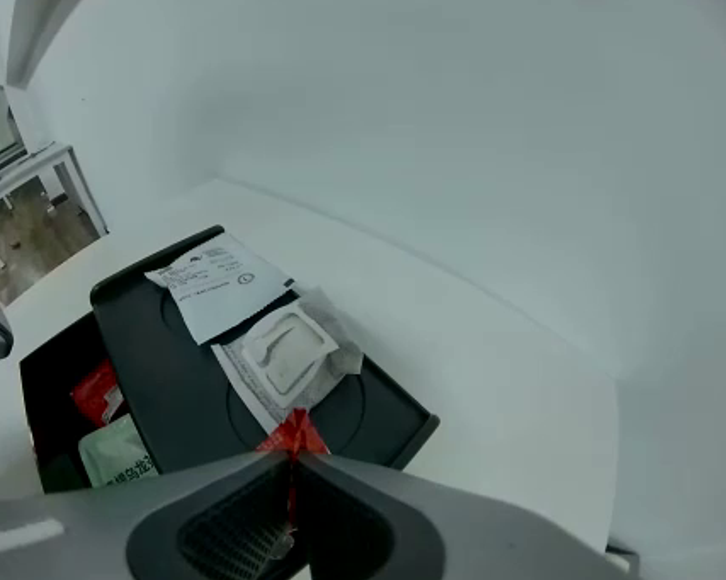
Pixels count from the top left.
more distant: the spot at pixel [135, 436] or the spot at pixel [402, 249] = The spot at pixel [402, 249]
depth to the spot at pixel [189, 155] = 19 inches
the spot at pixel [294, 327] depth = 6 inches
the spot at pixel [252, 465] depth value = 3 inches
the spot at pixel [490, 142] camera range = 10 inches
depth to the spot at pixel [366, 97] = 11 inches
